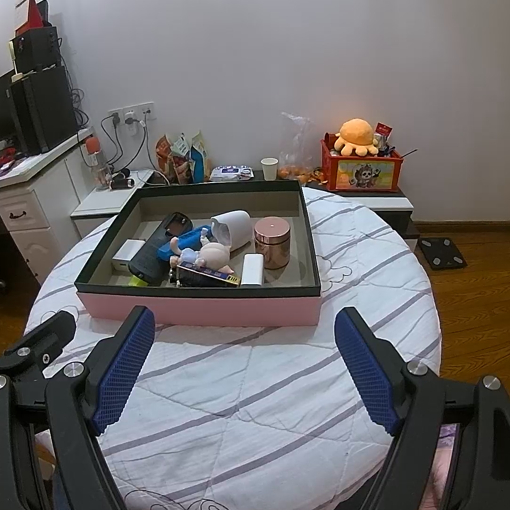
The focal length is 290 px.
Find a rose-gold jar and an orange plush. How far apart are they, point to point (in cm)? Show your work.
Rose-gold jar: pixel (270, 231), depth ~ 35.8 cm
Orange plush: pixel (356, 133), depth ~ 106.3 cm
Offset in the image plane ~ 59.1 cm
Depth offset = 106.3 - 35.8 = 70.5 cm
Distance = sqrt(offset in the image plane**2 + depth offset**2) = sqrt(59.1**2 + 70.5**2) = 92.0 cm
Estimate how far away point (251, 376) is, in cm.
26.0
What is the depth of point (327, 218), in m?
0.461
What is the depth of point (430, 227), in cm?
148.5
